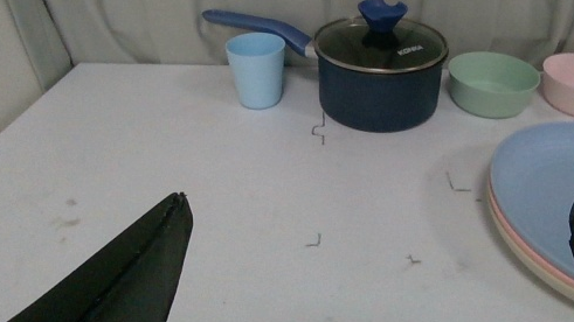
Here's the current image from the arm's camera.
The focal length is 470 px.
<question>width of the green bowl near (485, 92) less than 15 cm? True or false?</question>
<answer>true</answer>
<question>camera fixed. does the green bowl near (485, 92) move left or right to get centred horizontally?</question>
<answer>left</answer>
